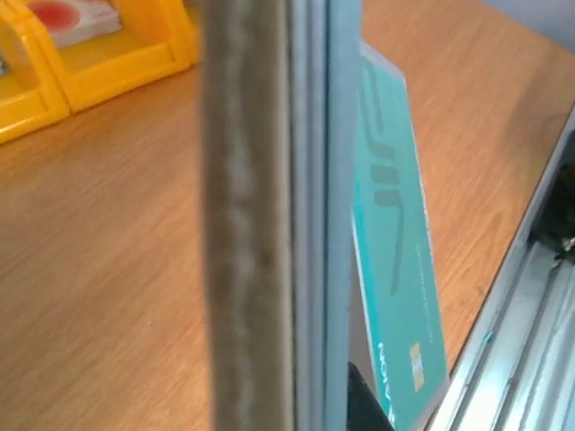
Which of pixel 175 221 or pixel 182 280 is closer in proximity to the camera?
pixel 182 280

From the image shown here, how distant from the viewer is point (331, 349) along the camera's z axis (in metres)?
0.060

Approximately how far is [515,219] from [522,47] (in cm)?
30.5

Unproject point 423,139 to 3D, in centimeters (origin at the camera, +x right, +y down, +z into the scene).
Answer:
(14.3, -8.0, 50.2)

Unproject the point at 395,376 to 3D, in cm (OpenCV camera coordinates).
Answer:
(2.4, 3.5, 10.5)

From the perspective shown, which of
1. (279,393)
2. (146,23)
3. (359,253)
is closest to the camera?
(279,393)

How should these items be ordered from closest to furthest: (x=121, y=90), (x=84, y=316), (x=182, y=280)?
(x=84, y=316)
(x=182, y=280)
(x=121, y=90)

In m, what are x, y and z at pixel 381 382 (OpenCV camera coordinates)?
(0.019, 0.035, 0.098)

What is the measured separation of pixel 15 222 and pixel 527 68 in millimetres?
610

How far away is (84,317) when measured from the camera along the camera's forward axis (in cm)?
33.7

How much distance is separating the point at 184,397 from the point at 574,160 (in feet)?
1.429

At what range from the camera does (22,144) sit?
0.403 metres

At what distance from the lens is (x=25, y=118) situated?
1.250 ft

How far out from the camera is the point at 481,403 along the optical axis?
0.359 m

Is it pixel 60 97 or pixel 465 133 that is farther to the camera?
pixel 465 133

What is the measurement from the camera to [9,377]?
30.8cm

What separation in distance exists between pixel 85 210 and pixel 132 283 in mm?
74

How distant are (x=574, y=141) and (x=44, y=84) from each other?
0.545 metres

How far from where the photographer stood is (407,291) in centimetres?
11.6

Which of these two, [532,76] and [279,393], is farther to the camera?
[532,76]

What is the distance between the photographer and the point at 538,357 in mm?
388

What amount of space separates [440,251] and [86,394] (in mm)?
304

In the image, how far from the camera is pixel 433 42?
603 millimetres
